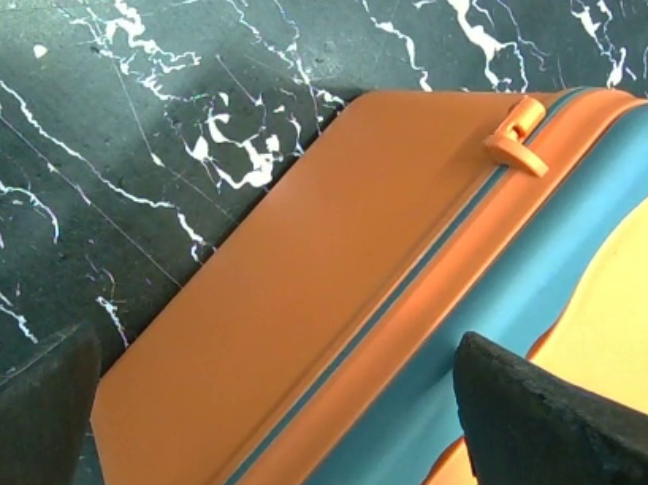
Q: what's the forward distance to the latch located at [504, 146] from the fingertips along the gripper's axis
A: about 0.052 m
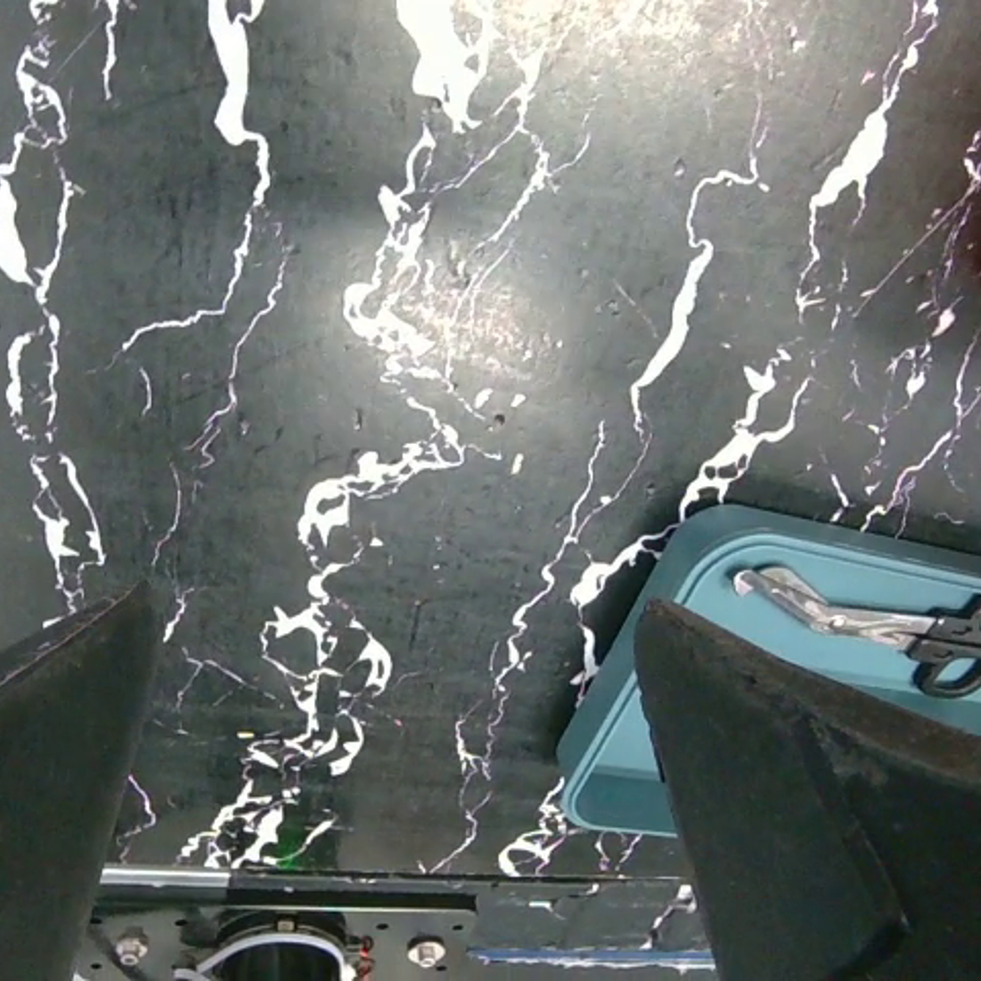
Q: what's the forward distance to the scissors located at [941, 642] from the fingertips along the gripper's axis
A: about 0.087 m
